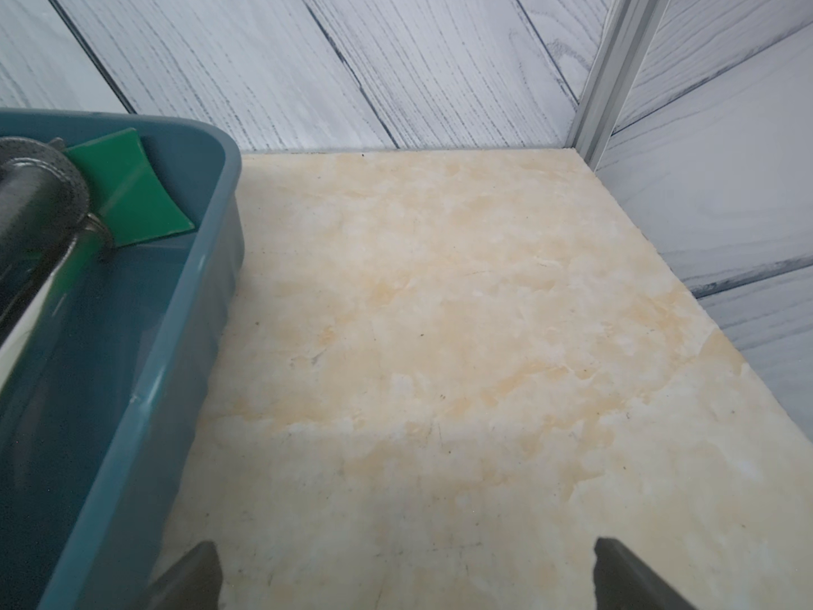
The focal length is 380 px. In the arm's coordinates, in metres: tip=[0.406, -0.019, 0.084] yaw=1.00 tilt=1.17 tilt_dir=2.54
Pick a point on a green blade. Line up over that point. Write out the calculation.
Green blade: at (129, 196)
Spot straight below the gripper: (401, 588)
Gap right in the picture ≈ -0.173 m
Gap up in the picture ≈ 0.180 m
Picture right, in the arm's axes = (cos(yaw), sin(yaw)) = (cos(1.00), sin(1.00)) = (0.540, 0.841)
Picture up, in the arm's axes = (-sin(yaw), cos(yaw)) = (-0.841, 0.540)
Move = gap right · picture right + gap up · picture up = -0.173 · (0.540, 0.841) + 0.180 · (-0.841, 0.540) = (-0.245, -0.048) m
Target = tip + move = (0.406, -0.019) + (-0.245, -0.048) = (0.161, -0.067) m
Distance to move = √((-0.245)² + (-0.048)²) = 0.250 m
Lined up before the move (within 0.02 m)? 0.250 ≥ 0.02, so no
